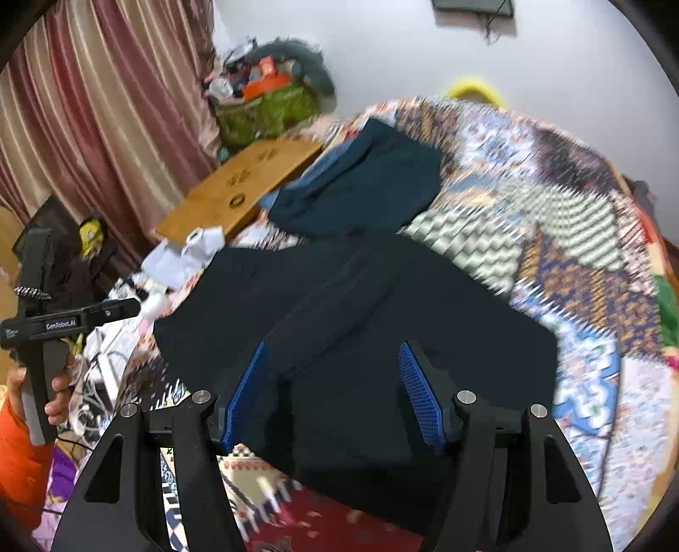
- Guess how far the spot at pixel <408, 174> is from the lens. Tell me briefly.
- Approximately 0.45 m.
- How far away from the viewer does the spot at pixel <270, 493> sit? Tell me briefly.
- 0.11 m, roughly.
- distance the spot at pixel <212, 198> and the spot at pixel <270, 493>
Tell me briefly.
- Estimated: 0.72 m.
- Range to the spot at pixel <180, 265>? Tell me briefly.
- Close to 0.64 m.
- how far between the spot at pixel <411, 292> and the spot at pixel <408, 174>
Tell me briefly.
- They're about 0.33 m apart.
- How far do you reckon the spot at pixel <180, 265> is from the spot at pixel <350, 225>? Tell me briefly.
- roughly 0.52 m
- how far away is the spot at pixel <288, 443> from the camera in this shot
Tell me briefly.
- Its depth is about 0.13 m.
